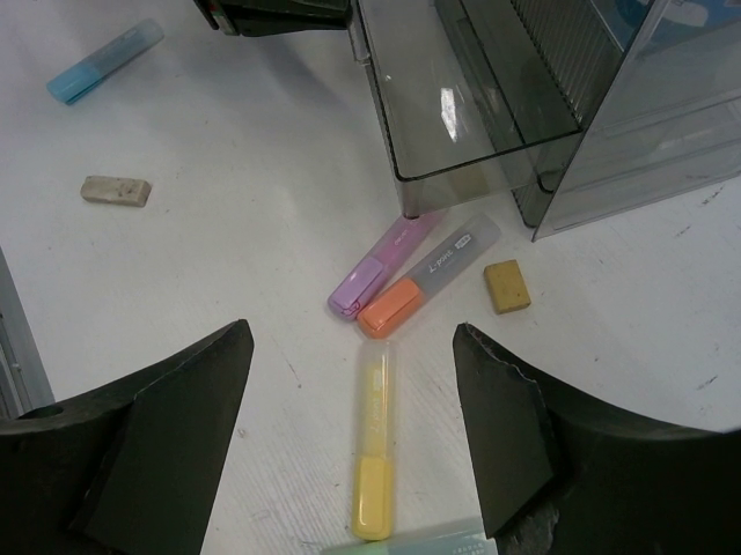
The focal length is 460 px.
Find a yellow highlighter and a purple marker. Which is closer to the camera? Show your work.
Yellow highlighter: at (374, 465), depth ≈ 26.8 cm
Purple marker: at (395, 248), depth ≈ 31.9 cm
Compare the depths: 26.8 < 31.9
Closer: yellow highlighter
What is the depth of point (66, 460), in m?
0.061
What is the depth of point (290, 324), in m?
0.321
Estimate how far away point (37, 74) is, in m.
0.440
